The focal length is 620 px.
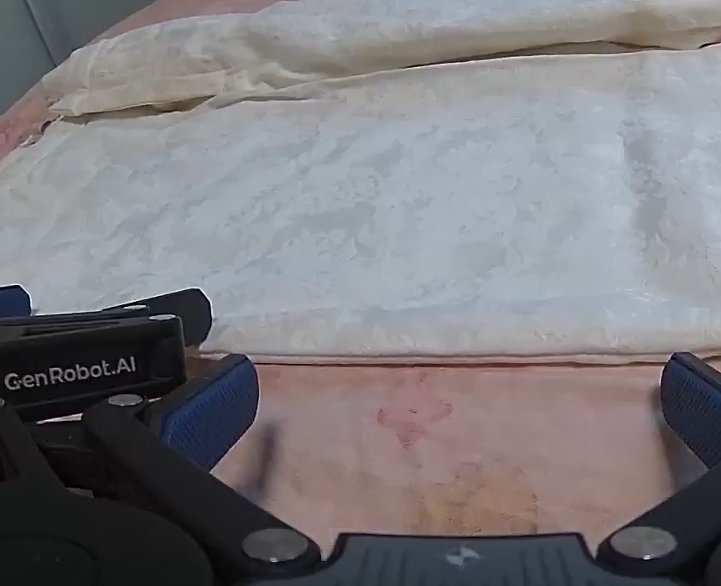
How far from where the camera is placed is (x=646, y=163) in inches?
8.52

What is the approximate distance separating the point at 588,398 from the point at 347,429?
0.221 feet

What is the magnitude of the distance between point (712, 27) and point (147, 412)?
304 millimetres

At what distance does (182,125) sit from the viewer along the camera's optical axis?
1.199ft

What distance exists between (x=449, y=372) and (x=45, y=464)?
123 millimetres

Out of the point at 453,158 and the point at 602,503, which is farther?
the point at 453,158

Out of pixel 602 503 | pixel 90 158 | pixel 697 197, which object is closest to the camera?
pixel 602 503

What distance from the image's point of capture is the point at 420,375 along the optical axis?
18.2cm

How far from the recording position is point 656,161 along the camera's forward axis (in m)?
0.21

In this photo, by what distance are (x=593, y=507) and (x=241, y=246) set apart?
0.18 m

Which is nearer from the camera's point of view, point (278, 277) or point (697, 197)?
point (697, 197)

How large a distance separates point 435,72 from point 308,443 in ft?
0.73

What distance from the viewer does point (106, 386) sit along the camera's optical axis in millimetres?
147

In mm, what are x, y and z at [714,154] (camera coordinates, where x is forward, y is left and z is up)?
(206, -134, 51)

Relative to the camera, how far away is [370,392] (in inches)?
7.22

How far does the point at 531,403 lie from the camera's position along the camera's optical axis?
161mm

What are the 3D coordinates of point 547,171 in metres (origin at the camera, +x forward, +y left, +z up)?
(0.234, -0.073, 0.047)

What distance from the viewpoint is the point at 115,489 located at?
0.09 metres

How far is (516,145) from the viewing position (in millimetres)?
254

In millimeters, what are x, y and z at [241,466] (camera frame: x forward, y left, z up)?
(178, 36, -51)

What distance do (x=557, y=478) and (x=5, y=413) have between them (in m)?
0.12

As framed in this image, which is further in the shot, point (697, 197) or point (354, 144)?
point (354, 144)

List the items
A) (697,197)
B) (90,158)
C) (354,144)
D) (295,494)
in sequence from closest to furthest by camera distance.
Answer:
(295,494) < (697,197) < (354,144) < (90,158)
